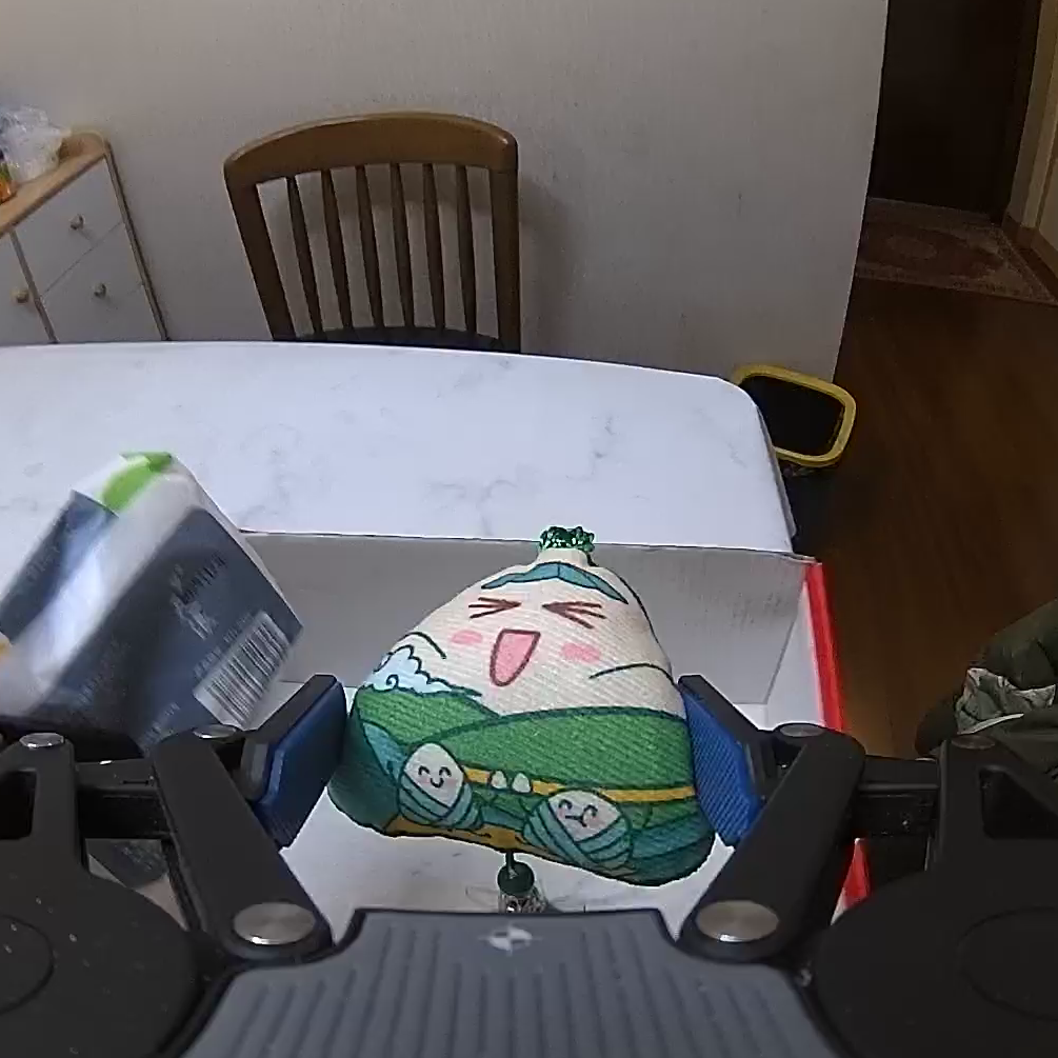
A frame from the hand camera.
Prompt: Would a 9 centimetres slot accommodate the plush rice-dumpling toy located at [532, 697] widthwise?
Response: yes

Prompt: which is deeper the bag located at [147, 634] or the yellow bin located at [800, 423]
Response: The yellow bin, it's more distant.

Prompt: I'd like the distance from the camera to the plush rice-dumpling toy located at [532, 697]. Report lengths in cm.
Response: The depth is 12.4 centimetres.

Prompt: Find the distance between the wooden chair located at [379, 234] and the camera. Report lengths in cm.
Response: I'd estimate 118.1 centimetres.

